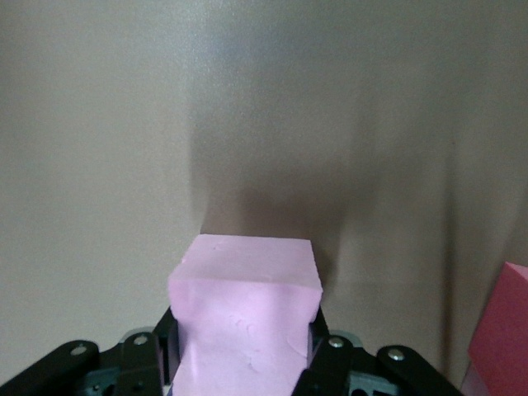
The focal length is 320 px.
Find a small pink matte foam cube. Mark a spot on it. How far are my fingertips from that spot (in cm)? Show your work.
Where the fingertips would meet: pixel (246, 322), depth ≈ 16.4 cm
Small pink matte foam cube: pixel (244, 293), depth ≈ 12.6 cm
Forward = object depth - fingertip depth = 12.6 - 16.4 = -3.8 cm
Right of the fingertips ≈ 0.2 cm
Down from the fingertips ≈ -2.6 cm
Distance = sqrt(forward^2 + right^2 + down^2) = sqrt((-3.8)^2 + 0.2^2 + (-2.6)^2) = 4.6 cm
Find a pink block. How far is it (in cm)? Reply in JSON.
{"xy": [499, 342], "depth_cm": 16.0}
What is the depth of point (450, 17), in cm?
15.0
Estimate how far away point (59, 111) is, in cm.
17.3
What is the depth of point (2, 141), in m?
0.18
